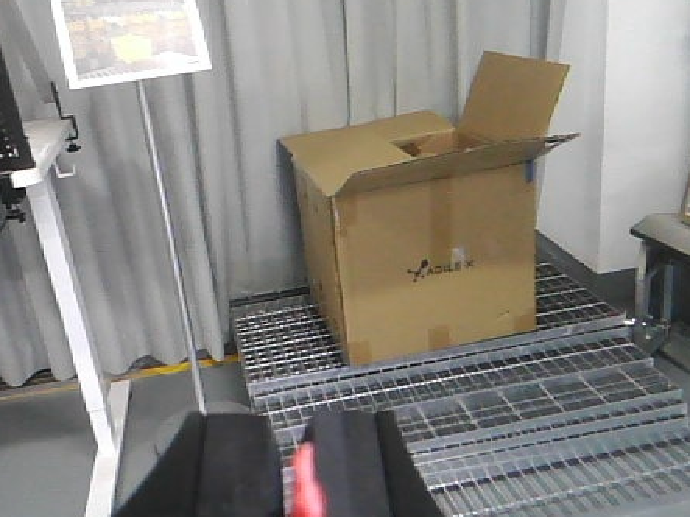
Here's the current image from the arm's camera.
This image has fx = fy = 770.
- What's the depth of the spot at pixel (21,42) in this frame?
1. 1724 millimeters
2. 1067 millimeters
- 1. 1724 millimeters
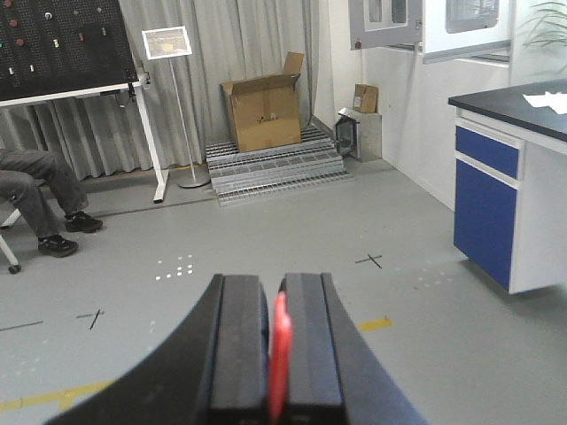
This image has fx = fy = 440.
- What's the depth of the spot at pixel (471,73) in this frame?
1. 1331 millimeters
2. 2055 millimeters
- 2. 2055 millimeters
